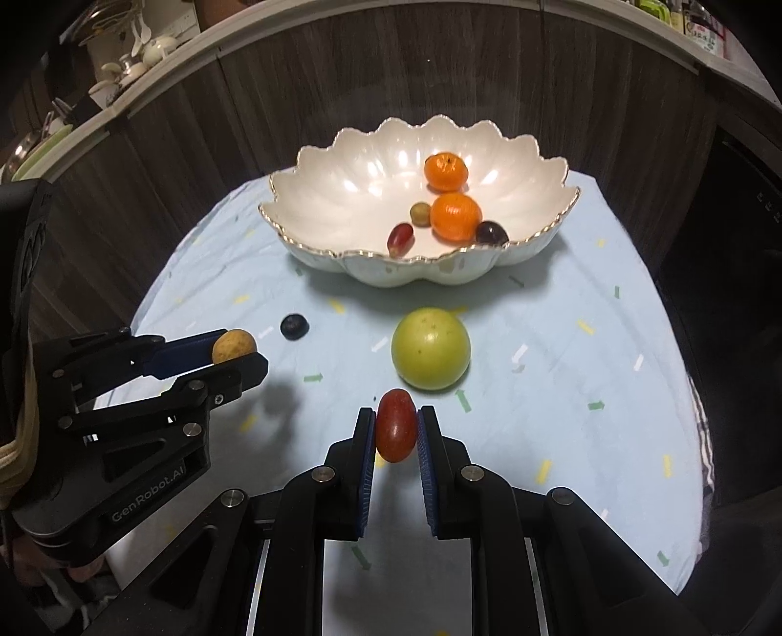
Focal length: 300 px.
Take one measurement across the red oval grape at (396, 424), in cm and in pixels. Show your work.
True size ≈ 3.0 cm
Opposite edges: (396, 388), (396, 462)
Size in pixels = 462 − 388 = 74 px
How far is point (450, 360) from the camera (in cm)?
16.3
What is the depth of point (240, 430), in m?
0.18
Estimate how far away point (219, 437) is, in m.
0.18
